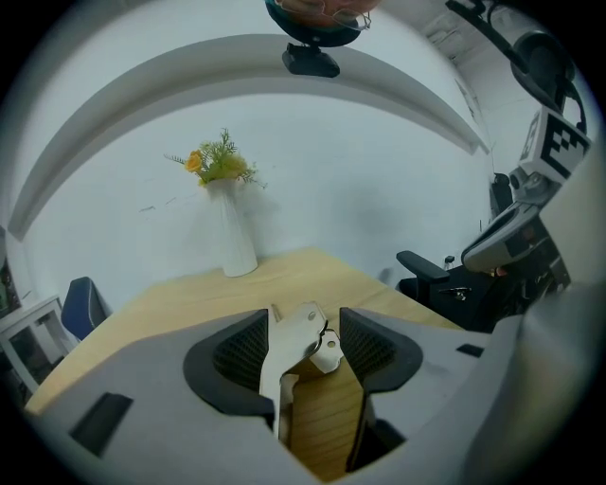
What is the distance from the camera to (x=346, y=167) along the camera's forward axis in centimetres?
50.8

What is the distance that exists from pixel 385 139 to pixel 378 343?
32.16 inches

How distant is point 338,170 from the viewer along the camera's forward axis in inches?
19.70

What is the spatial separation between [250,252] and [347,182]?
0.43 metres

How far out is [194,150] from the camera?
1.122 feet

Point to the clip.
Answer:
[295, 342]

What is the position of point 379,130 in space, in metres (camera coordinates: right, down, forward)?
(0.358, -0.526, 0.530)

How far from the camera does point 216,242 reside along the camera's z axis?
0.33m

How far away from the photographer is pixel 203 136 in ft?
1.12

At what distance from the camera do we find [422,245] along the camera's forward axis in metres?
0.74

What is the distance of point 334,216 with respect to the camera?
52.3cm

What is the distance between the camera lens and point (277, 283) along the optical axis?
0.914 feet

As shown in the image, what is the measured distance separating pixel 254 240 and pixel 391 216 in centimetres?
61.4

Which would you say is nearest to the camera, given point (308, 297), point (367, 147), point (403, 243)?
point (308, 297)

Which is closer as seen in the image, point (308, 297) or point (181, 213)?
point (308, 297)

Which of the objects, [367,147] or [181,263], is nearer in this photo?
[181,263]

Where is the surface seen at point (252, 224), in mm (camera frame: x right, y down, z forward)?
(-163, -52, 439)

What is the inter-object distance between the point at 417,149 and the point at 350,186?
597mm
